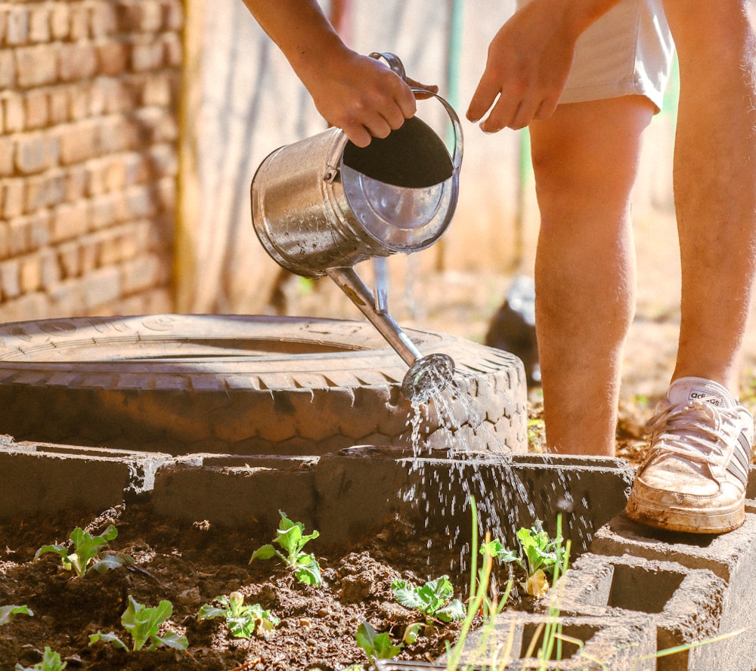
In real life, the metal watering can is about 0.46 metres long.
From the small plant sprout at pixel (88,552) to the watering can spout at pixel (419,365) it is 0.47 metres.
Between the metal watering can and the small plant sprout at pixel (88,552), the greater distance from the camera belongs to the metal watering can.
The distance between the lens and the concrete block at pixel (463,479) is 1.82 metres.
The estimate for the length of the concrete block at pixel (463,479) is 0.37 metres.
